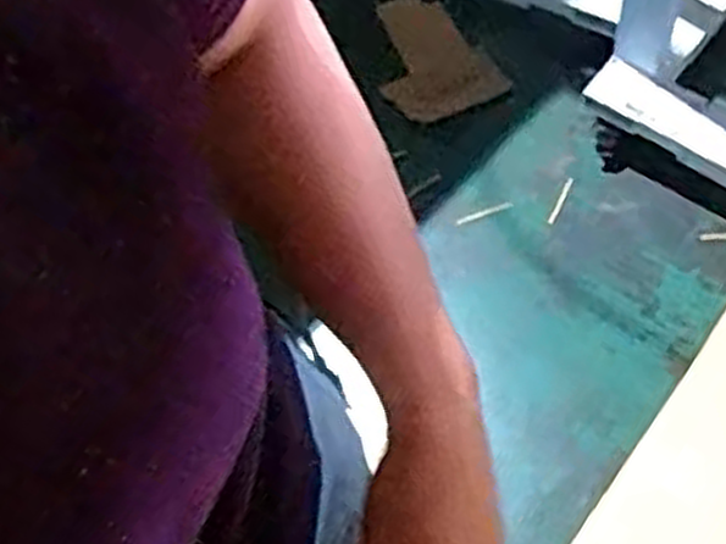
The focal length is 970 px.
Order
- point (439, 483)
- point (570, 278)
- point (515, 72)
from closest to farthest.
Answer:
point (439, 483)
point (570, 278)
point (515, 72)

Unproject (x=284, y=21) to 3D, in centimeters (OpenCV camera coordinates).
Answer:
(-3.1, -10.5, 43.1)

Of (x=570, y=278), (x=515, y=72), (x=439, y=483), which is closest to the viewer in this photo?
(x=439, y=483)

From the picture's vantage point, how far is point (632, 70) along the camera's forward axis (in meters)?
1.610

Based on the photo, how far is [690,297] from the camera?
4.899 ft

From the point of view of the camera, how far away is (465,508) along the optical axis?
435 mm

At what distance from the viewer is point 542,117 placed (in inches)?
66.07

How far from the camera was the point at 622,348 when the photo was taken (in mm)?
1469

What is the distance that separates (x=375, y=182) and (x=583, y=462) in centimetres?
101.6

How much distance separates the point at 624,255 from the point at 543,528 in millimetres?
485

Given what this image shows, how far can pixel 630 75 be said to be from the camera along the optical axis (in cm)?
160.9

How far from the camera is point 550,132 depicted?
166.5cm

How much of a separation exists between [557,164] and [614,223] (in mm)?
149

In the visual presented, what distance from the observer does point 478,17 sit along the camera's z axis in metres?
1.787

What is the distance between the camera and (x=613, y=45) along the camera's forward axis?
1644mm

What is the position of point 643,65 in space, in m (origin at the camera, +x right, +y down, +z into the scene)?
(0.473, -0.346, 1.615)

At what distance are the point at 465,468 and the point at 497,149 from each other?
1294mm

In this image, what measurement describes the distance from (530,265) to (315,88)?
117.8 centimetres

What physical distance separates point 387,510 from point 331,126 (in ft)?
0.573

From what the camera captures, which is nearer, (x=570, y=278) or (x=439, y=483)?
(x=439, y=483)

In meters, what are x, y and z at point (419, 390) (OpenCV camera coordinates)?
(0.026, 0.054, 0.442)

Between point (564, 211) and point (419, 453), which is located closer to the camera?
point (419, 453)

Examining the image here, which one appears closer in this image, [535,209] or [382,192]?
[382,192]
